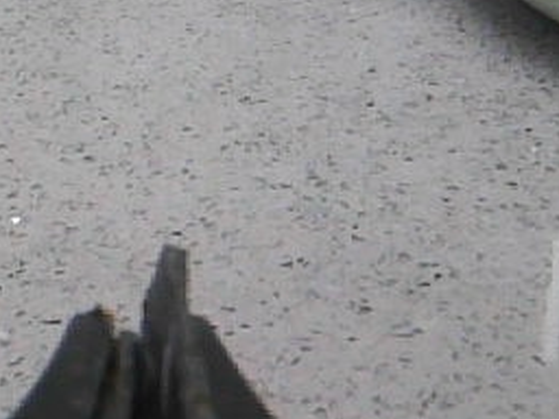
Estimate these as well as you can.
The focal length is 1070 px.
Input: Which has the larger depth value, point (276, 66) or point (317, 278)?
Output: point (276, 66)
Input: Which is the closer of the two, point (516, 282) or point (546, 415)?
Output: point (546, 415)
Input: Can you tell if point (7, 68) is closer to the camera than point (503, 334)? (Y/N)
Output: N
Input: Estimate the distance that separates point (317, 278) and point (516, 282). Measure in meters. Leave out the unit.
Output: 0.04
